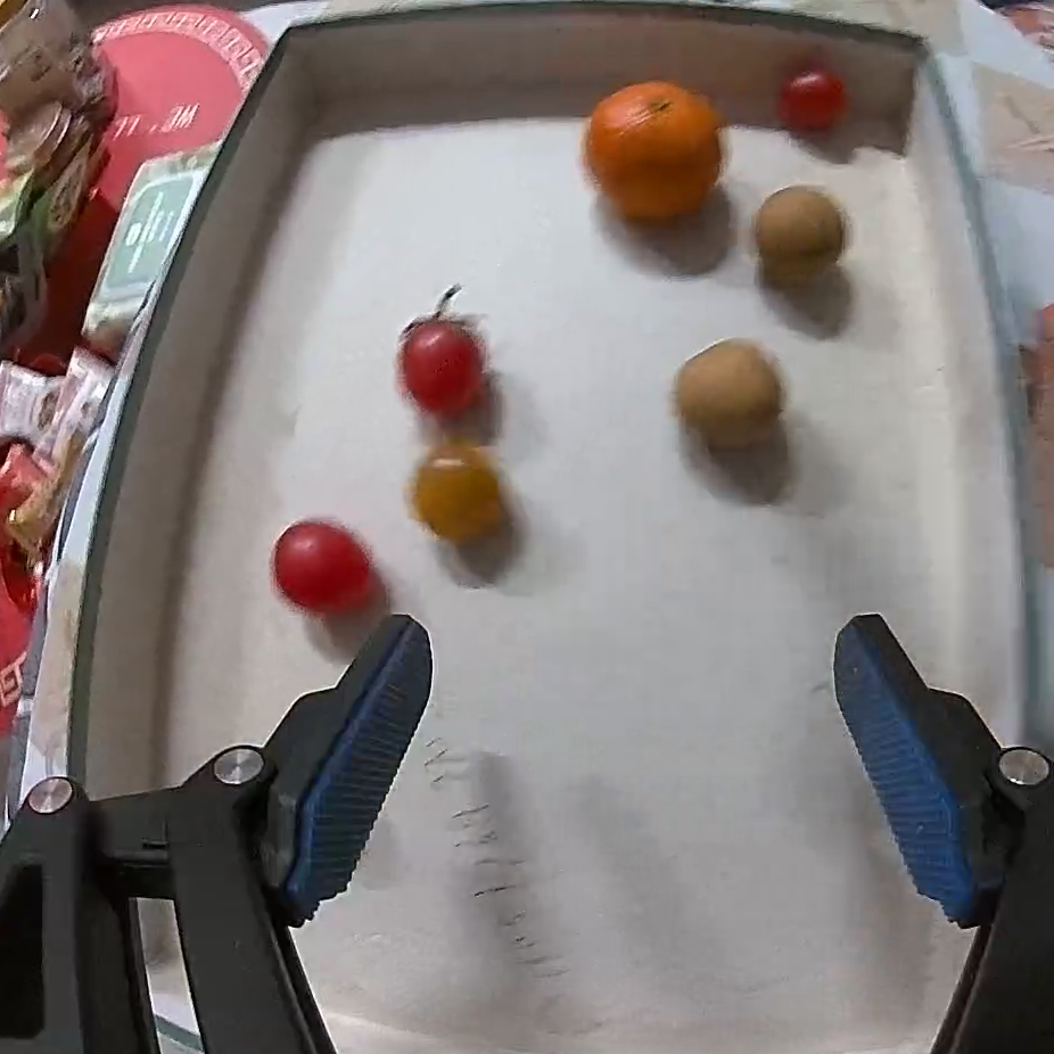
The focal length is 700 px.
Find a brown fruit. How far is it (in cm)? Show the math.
Pixel: (729, 389)
Edges: (704, 351), (758, 443)
Apparent size = √((758 − 704)² + (443 − 351)²) = 107 px
Physical size ≈ 2.4 cm
Depth = focal length × physical size / apparent size = 700 × 2.4 / 107 = 15.7 cm
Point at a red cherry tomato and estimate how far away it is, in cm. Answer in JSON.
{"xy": [318, 565], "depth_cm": 13.9}
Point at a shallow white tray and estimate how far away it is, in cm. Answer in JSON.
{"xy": [627, 904], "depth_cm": 13.2}
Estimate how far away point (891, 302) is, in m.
0.18
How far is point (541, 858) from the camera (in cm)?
13.6
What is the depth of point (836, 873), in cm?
13.5
